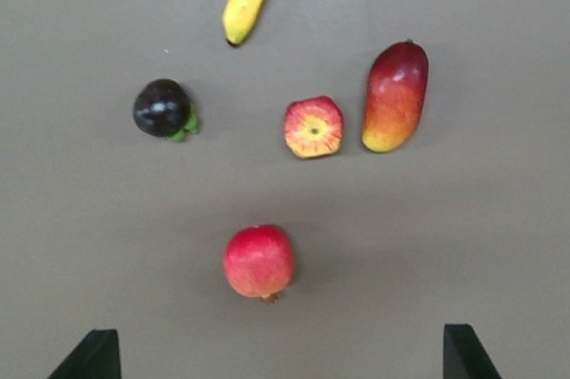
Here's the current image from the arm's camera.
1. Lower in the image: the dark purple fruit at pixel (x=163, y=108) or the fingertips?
the fingertips
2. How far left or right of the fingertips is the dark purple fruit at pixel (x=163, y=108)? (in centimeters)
left by 15.2 cm
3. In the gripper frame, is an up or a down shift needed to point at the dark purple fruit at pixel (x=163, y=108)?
up
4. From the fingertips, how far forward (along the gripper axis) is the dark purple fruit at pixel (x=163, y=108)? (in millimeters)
~409 mm
